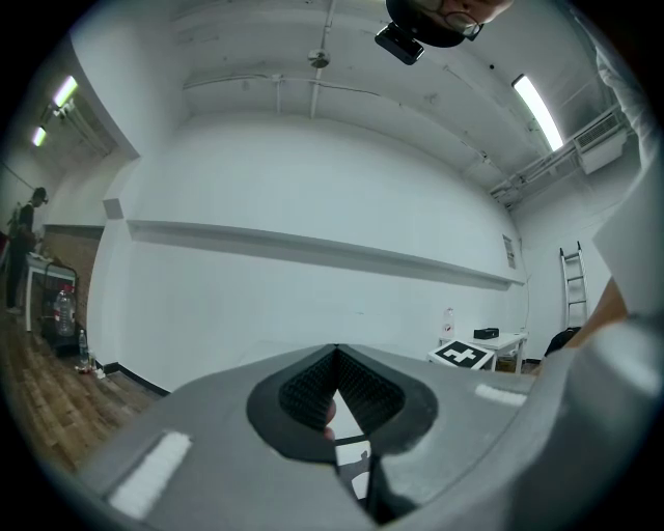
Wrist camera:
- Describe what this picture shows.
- A fisheye view over a grey gripper with black ridged jaws shows a white room with a ladder, a small white table, a black-and-white marker board, and people at the edges.
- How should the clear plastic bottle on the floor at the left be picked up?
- Grip it gently around its sides and keep it upright.
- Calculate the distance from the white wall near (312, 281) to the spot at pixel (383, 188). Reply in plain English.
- Best guess: 100.9 cm.
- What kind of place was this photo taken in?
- It is an indoor room with white walls, a white ceiling with exposed pipes, and a wood-look floor.
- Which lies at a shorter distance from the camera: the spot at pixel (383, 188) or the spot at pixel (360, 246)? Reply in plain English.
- the spot at pixel (360, 246)
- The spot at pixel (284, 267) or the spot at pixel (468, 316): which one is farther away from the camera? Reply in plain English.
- The spot at pixel (468, 316) is the farther one.
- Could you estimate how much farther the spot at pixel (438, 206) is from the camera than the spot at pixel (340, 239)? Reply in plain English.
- I'd say 31.7 cm.
